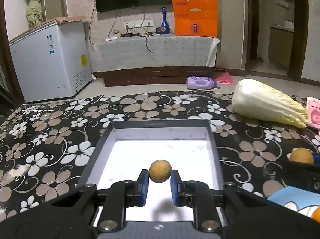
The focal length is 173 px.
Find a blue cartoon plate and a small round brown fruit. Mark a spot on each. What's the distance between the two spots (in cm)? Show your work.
Blue cartoon plate: pixel (296, 199), depth ≈ 16.6 cm
Small round brown fruit: pixel (160, 171), depth ≈ 15.6 cm
Offset across the image ≈ 19.3 cm
Depth offset = 16.6 − 15.6 = 1.0 cm
Distance = √(offset across the image² + depth offset²) = √(19.3² + 1.0²) = 19.3 cm
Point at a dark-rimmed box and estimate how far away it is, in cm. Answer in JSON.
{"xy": [213, 155], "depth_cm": 23.4}
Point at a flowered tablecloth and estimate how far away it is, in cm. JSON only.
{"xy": [44, 136], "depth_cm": 35.0}
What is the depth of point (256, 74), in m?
2.040
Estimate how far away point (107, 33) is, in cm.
178.5
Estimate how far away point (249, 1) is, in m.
1.368
